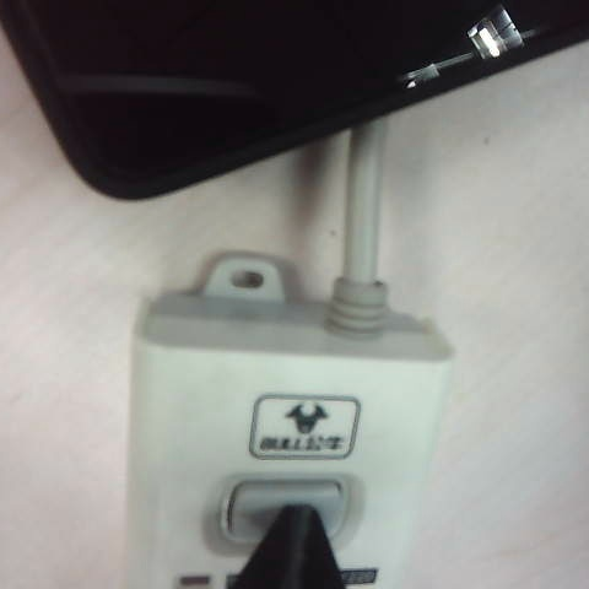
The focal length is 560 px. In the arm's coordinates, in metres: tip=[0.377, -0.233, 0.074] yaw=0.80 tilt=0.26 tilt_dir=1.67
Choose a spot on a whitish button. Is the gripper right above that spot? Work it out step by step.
Whitish button: at (255, 506)
Going straight down, the gripper lands at: (296, 492)
Offset right in the image ≈ -0.006 m
Offset up in the image ≈ -0.002 m
Image right, in the arm's axes = (cos(yaw), sin(yaw)) = (cos(0.80), sin(0.80)) = (0.697, 0.717)
Image up, in the arm's axes = (-sin(yaw), cos(yaw)) = (-0.717, 0.697)
Move = offset right * image right + offset up * image up = -0.006 * (0.697, 0.717) + (-0.002) * (-0.717, 0.697) = (-0.003, -0.006) m
New position = tip + move = (0.377, -0.233) + (-0.003, -0.006) = (0.374, -0.239) m
Length of the move = sqrt((-0.003)^2 + (-0.006)^2) = 0.007 m
Lined up (within 0.02 m)? 0.007 < 0.02, so yes
